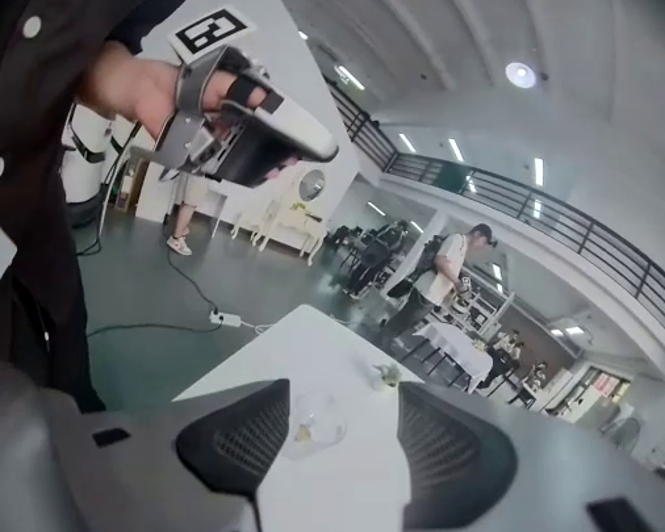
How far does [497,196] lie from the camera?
3.321 metres

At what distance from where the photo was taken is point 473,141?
4907 mm

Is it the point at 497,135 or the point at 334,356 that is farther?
the point at 497,135

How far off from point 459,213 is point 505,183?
128.0 cm

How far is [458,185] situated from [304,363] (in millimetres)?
4911

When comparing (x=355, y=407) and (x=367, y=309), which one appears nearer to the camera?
(x=355, y=407)

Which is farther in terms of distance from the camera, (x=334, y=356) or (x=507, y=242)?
(x=507, y=242)

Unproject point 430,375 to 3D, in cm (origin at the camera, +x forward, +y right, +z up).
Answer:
(232.4, 137.0, -150.1)

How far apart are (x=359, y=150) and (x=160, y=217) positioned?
4753 millimetres

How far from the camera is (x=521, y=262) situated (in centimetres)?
295.5

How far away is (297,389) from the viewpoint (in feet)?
1.116

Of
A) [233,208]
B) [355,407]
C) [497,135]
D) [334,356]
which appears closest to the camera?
[355,407]

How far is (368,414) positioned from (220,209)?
3072 millimetres

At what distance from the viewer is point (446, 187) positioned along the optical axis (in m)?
4.058

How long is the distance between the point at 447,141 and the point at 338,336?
813.9cm

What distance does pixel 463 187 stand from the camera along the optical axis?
3786 mm

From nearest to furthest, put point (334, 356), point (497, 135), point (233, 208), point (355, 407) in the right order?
point (355, 407)
point (334, 356)
point (233, 208)
point (497, 135)

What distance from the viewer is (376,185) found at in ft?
18.593

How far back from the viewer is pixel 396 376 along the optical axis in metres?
0.420

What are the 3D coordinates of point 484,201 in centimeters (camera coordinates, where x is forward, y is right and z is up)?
(351.7, 318.0, 144.7)

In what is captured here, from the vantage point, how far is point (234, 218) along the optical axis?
280.4cm

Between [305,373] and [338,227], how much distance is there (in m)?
6.862

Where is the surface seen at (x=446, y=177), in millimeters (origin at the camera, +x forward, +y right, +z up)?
(4112, 2621, 2122)
